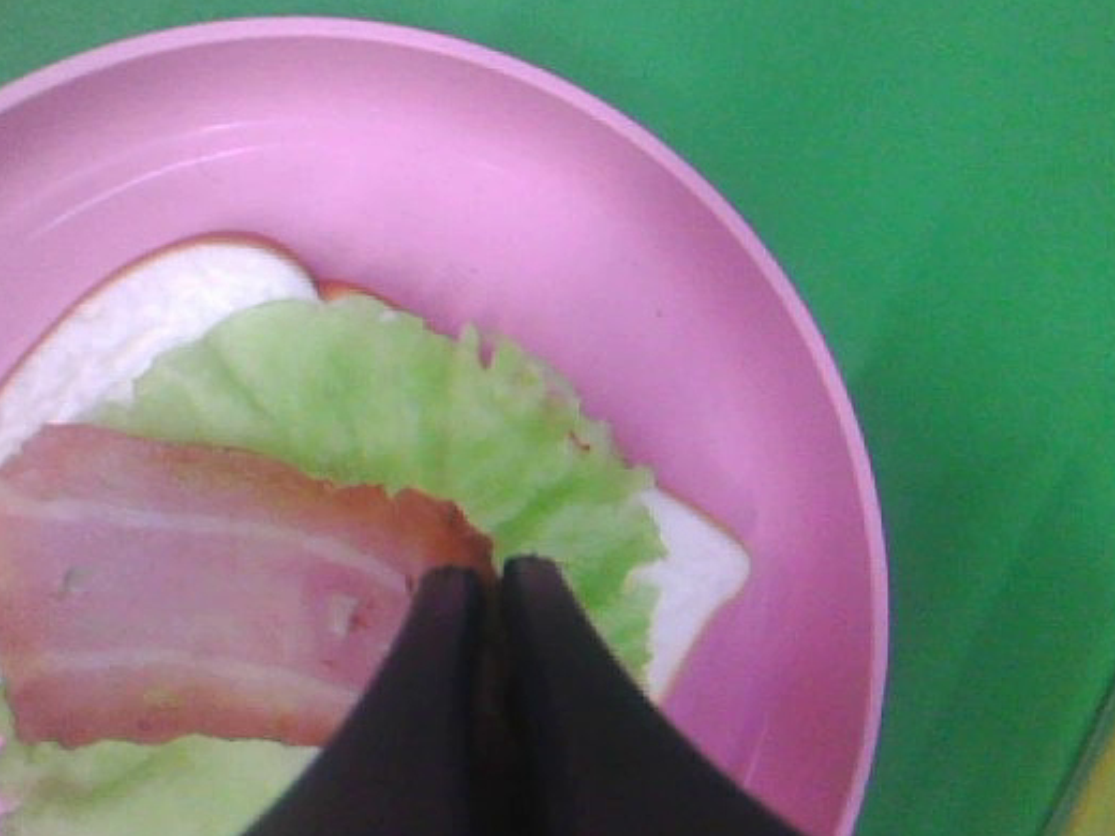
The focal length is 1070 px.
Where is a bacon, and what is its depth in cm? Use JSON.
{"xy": [172, 590], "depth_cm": 16.8}
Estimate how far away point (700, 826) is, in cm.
6.9
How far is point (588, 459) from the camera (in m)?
0.20
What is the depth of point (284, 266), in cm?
19.0
